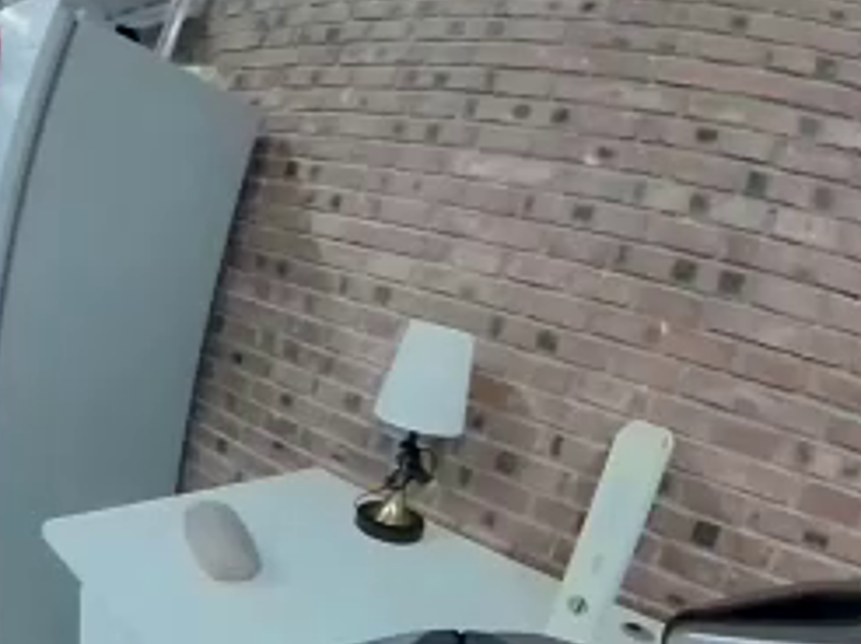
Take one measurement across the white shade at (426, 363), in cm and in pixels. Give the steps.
Actual span ≈ 17.8 cm
Endpoints: (417, 431), (433, 323)
Apparent span = √((433 - 417)² + (431 - 323)²) = 109 px
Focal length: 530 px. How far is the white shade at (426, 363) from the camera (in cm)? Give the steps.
Depth = focal length × actual span / apparent span = 530 × 17.8 / 109 = 86.6 cm
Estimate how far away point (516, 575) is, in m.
0.910
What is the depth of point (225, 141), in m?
1.080
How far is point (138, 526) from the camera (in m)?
0.684
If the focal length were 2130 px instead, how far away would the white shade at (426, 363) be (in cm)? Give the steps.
Depth = focal length × actual span / apparent span = 2130 × 17.8 / 109 = 347.8 cm
